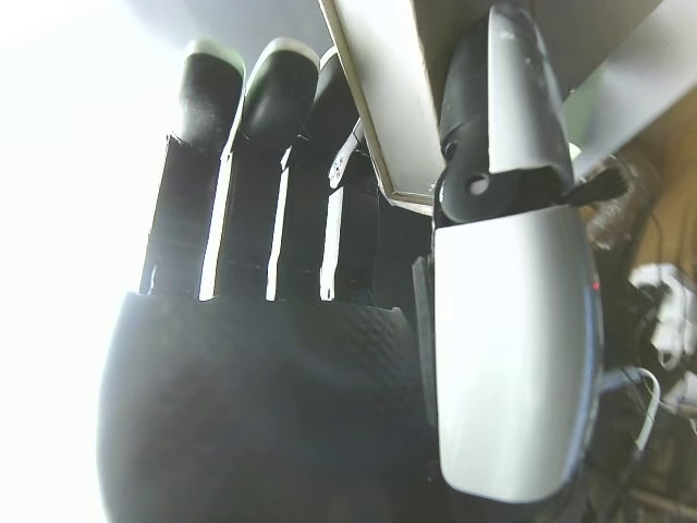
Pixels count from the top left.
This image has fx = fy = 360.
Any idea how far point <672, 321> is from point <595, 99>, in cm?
Best guess: 54.6cm.
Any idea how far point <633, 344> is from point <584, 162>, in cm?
Best guess: 57.9cm.
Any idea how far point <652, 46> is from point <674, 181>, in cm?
Best guess: 61.3cm.
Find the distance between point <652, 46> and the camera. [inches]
Maybe 15.9in.
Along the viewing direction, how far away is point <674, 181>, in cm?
About 84.9cm from the camera.
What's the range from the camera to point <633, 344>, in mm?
911mm from the camera.
